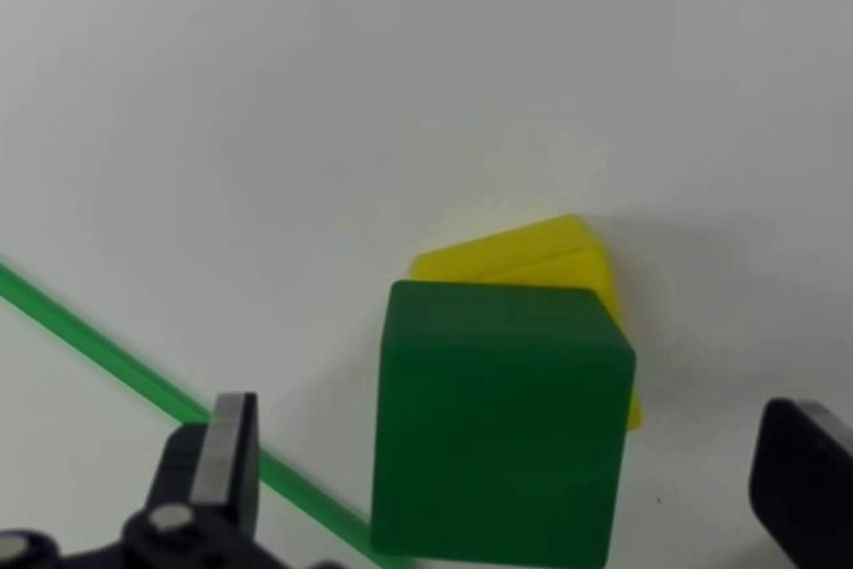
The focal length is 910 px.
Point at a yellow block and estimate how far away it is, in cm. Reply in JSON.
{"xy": [539, 256], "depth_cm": 22.8}
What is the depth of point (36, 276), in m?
0.290
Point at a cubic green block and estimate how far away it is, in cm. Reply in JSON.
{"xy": [510, 359], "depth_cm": 17.9}
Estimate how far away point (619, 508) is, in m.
0.289
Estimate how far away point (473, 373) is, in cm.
18.1
